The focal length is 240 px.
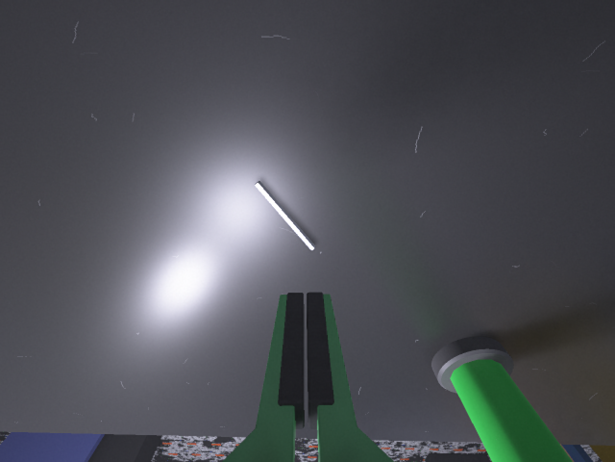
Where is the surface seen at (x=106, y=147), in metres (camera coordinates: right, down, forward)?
(-0.161, -0.066, 0.190)

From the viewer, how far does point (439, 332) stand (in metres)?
0.288

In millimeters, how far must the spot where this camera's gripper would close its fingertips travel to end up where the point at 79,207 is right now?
240

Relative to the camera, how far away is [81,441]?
1533 millimetres

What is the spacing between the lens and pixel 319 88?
170 mm

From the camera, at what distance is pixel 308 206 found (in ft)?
0.698

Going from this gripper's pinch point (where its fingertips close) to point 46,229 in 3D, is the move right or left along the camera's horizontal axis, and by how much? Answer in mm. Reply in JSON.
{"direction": "left", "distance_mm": 246}

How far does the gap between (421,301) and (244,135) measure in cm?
24.6

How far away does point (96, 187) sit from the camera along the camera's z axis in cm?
20.6

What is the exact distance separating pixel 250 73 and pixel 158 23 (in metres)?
0.063

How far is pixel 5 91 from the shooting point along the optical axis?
172mm

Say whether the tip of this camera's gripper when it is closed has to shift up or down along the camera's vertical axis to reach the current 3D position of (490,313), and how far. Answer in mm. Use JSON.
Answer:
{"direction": "down", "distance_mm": 63}

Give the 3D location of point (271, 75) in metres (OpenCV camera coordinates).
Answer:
(-0.025, -0.109, 0.167)

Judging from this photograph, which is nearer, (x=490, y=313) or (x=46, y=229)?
(x=46, y=229)

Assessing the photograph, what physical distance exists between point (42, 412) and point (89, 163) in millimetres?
463

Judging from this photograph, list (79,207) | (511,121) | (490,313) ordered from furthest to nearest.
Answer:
(490,313)
(79,207)
(511,121)

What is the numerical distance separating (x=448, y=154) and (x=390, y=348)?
0.239 meters

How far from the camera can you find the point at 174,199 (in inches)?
8.29

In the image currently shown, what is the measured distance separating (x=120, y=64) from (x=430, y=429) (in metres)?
0.606

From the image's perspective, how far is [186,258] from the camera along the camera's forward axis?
0.240 metres

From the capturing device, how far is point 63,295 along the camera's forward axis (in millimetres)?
264

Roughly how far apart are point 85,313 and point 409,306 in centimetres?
37.4

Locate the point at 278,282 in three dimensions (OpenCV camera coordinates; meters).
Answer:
(-0.031, 0.055, 0.254)

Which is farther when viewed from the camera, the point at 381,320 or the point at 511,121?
the point at 381,320

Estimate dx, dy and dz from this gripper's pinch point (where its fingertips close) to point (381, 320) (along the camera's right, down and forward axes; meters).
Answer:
(0.087, 0.073, 0.179)

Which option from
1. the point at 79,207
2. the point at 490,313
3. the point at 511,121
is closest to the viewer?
the point at 511,121
